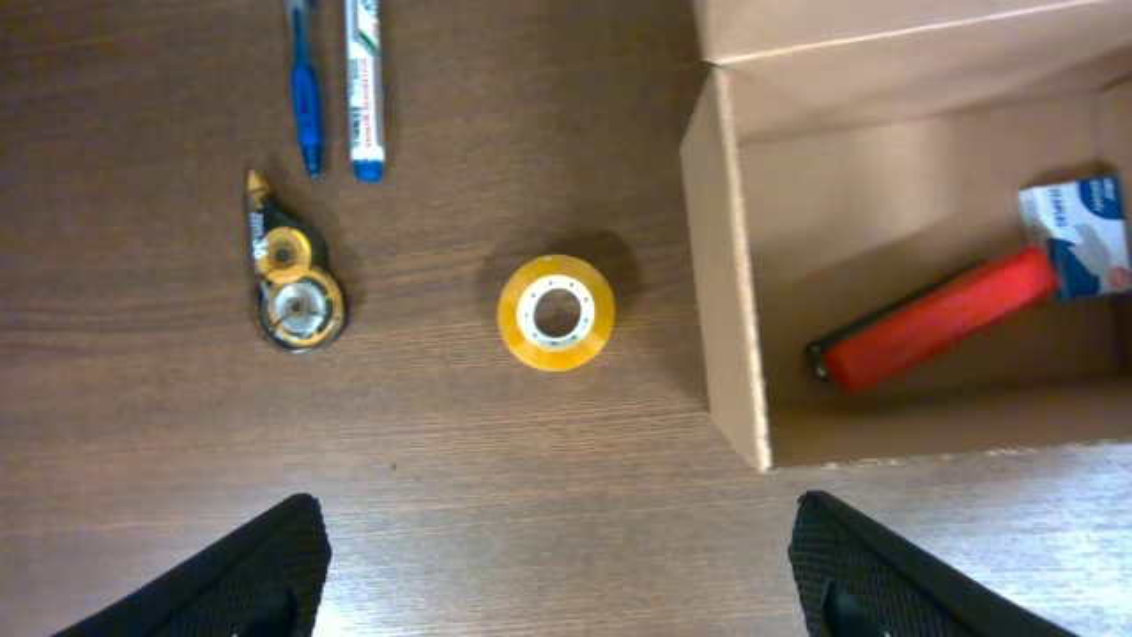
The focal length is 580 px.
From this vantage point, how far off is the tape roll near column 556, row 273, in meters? About 0.271 m.
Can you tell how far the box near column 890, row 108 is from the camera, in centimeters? About 25.2 cm.
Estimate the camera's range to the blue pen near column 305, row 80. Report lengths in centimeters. About 29.1 cm.
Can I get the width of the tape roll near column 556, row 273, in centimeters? About 5.5 cm.
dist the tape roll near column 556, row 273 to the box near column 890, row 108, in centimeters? About 16.6 cm.
